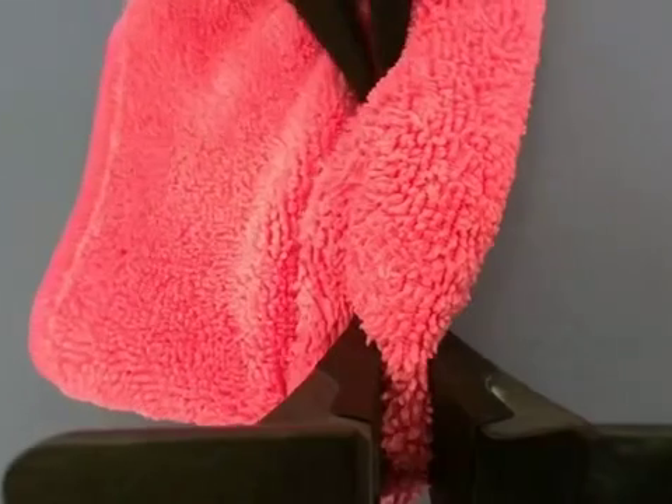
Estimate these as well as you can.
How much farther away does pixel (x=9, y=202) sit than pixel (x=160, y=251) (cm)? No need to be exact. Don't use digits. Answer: Three centimetres.
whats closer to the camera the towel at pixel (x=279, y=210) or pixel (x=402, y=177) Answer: Pixel (x=402, y=177).
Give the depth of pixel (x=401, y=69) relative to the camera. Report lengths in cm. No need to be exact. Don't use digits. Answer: Ten centimetres.
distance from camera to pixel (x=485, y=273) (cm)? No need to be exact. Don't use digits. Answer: Eleven centimetres.
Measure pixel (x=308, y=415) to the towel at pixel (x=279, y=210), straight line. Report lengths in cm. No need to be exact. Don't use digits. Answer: Seven centimetres.
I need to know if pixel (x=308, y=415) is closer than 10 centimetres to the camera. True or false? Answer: True.
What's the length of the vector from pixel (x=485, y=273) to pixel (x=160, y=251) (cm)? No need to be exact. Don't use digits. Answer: Nine centimetres.
